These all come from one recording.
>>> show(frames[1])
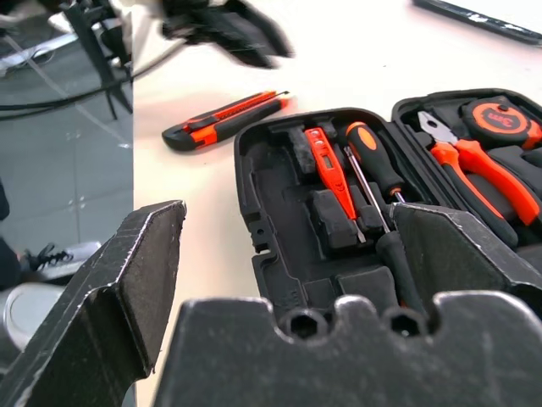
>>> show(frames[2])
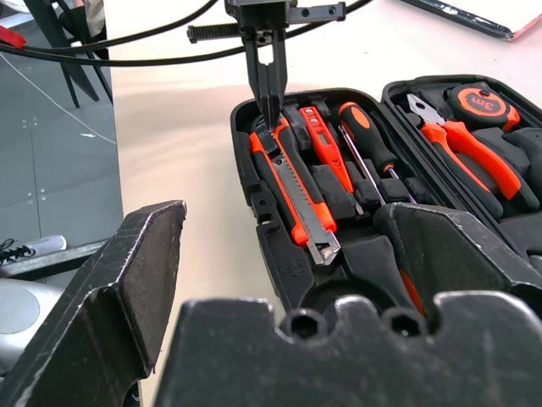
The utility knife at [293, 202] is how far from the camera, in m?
0.231 m
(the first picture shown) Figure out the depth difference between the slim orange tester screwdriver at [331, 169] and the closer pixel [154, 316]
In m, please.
0.193 m
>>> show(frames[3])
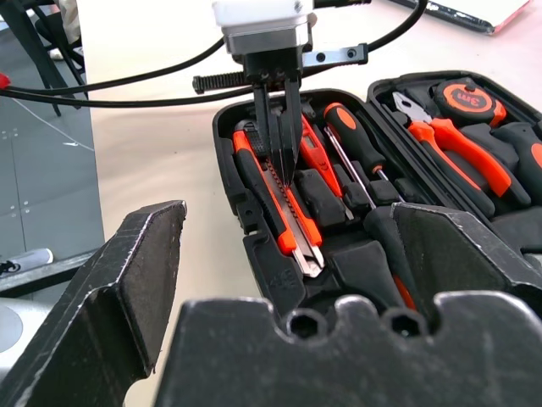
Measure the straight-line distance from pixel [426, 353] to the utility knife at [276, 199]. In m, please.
0.190 m
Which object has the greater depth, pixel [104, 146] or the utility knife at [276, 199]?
pixel [104, 146]
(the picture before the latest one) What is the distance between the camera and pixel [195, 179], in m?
0.269 m
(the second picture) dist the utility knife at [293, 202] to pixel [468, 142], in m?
0.160 m
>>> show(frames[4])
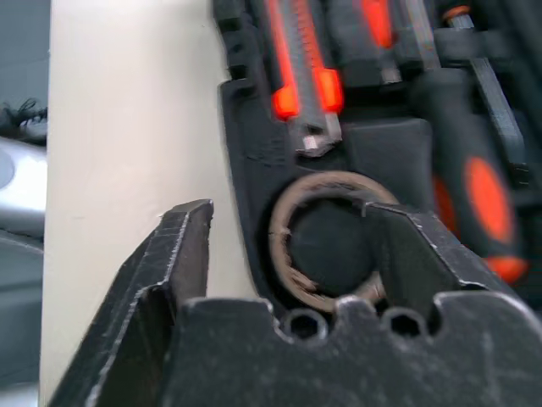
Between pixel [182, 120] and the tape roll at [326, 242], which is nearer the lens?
the tape roll at [326, 242]
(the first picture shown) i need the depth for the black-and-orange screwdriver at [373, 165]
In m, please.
0.264 m
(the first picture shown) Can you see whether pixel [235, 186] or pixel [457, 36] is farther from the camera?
pixel [457, 36]
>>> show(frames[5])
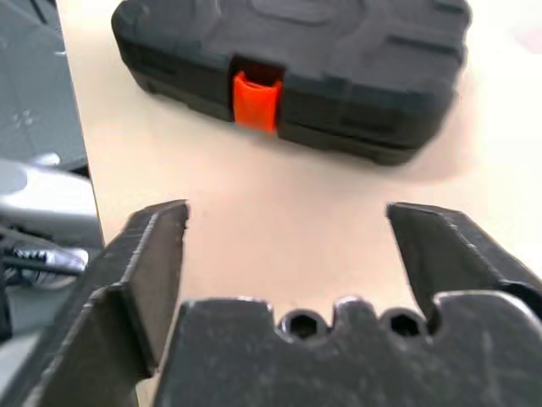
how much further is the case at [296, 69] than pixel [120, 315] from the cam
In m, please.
0.129 m
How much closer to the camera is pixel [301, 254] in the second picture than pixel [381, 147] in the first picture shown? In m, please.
0.073 m
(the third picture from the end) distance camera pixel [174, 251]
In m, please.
0.093 m
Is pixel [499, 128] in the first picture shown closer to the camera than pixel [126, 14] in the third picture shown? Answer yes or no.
yes
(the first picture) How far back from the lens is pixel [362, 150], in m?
0.275 m
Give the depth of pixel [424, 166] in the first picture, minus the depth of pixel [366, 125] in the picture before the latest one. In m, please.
0.121 m
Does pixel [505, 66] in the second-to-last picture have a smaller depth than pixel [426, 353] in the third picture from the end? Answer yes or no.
no
